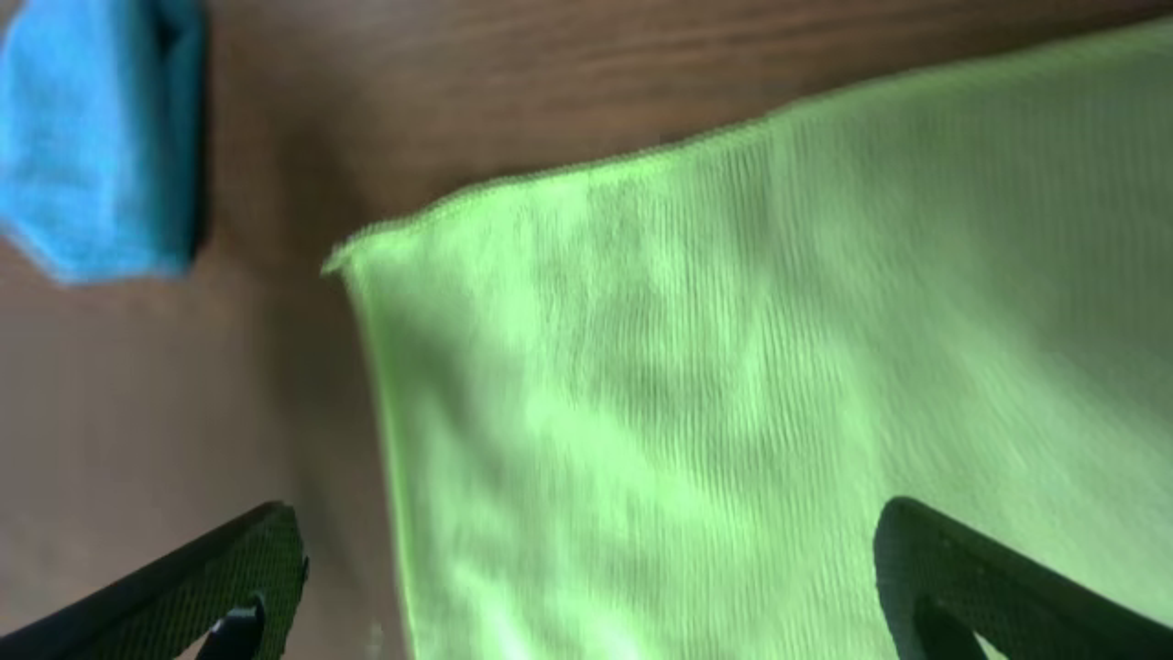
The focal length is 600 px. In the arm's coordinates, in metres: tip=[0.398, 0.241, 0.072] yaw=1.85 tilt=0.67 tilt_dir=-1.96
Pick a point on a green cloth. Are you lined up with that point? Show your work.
Green cloth: at (735, 332)
Going straight down, the gripper lands at: (739, 444)
Offset right in the image ≈ -0.002 m
Offset up in the image ≈ 0.031 m
Image right, in the arm's axes = (cos(yaw), sin(yaw)) = (cos(1.85), sin(1.85)) = (-0.276, 0.961)
Image up, in the arm's axes = (-sin(yaw), cos(yaw)) = (-0.961, -0.276)
Move = offset right × image right + offset up × image up = -0.002 × (-0.276, 0.961) + 0.031 × (-0.961, -0.276) = (-0.029, -0.010) m
Goal = tip + move = (0.398, 0.241) + (-0.029, -0.010) = (0.369, 0.231) m
Length of the move = √((-0.029)² + (-0.010)²) = 0.031 m
Lined up (within 0.02 m)? 0.031 ≥ 0.02, so no
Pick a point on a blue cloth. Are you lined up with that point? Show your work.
Blue cloth: at (99, 55)
Going straight down, the gripper lands at: (739, 444)
Offset right in the image ≈ -0.299 m
Offset up in the image ≈ 0.158 m
Image right, in the arm's axes = (cos(yaw), sin(yaw)) = (cos(1.85), sin(1.85)) = (-0.276, 0.961)
Image up, in the arm's axes = (-sin(yaw), cos(yaw)) = (-0.961, -0.276)
Move = offset right × image right + offset up × image up = -0.299 × (-0.276, 0.961) + 0.158 × (-0.961, -0.276) = (-0.069, -0.331) m
Goal = tip + move = (0.398, 0.241) + (-0.069, -0.331) = (0.329, -0.090) m
Length of the move = √((-0.069)² + (-0.331)²) = 0.338 m
Lined up (within 0.02 m)? 0.338 ≥ 0.02, so no
